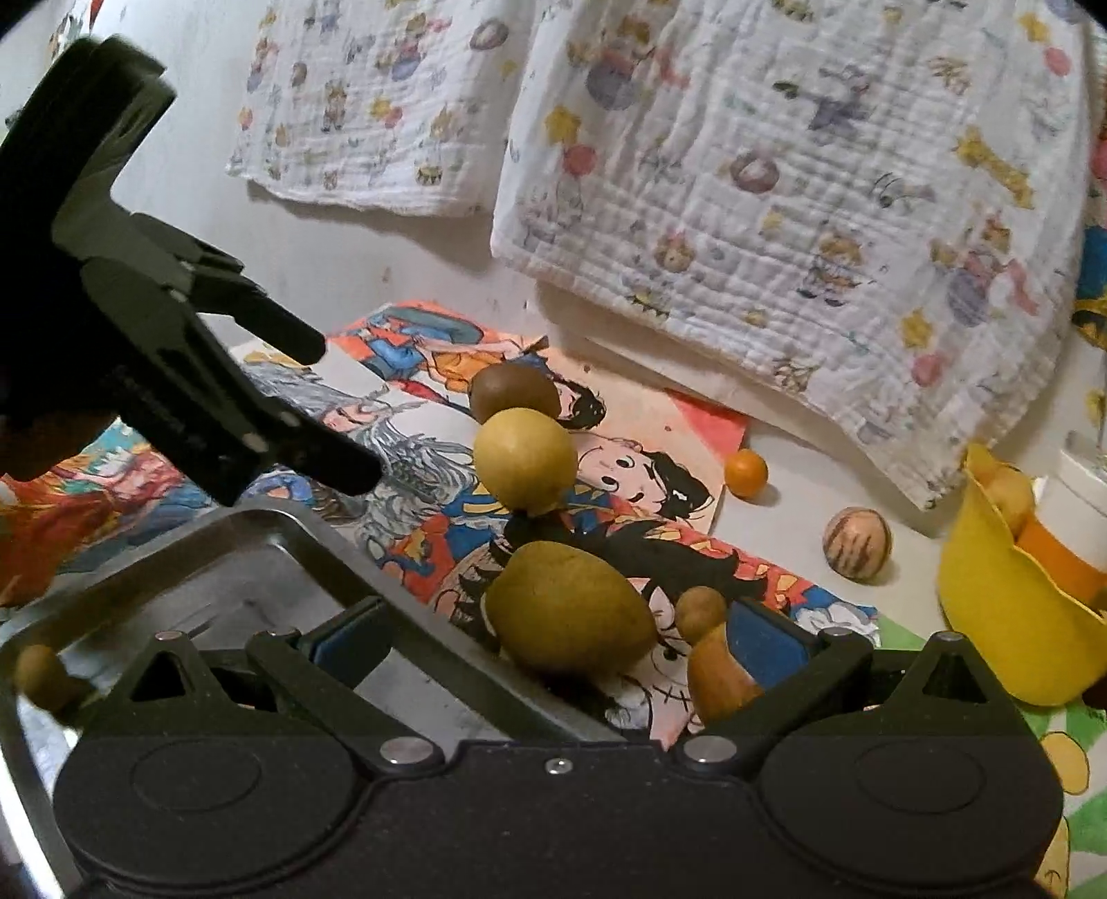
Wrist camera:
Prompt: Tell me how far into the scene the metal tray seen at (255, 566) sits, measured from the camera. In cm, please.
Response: 21.6 centimetres

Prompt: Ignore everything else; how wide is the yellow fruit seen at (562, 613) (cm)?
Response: 6.5 centimetres

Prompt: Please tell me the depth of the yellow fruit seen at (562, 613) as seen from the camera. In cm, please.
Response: 19.0 centimetres

